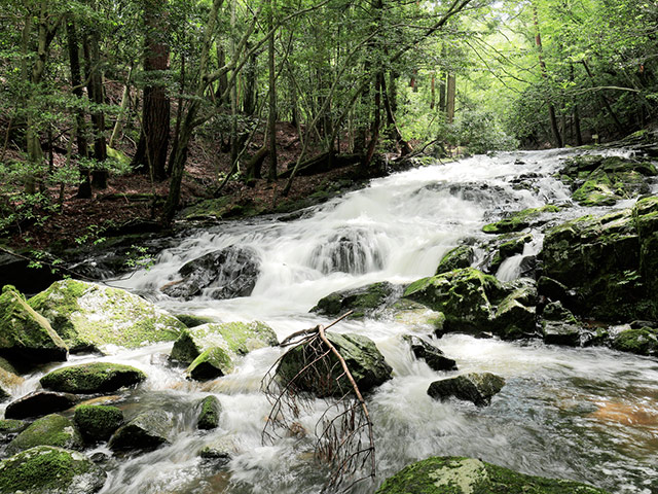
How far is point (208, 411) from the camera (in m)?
3.551
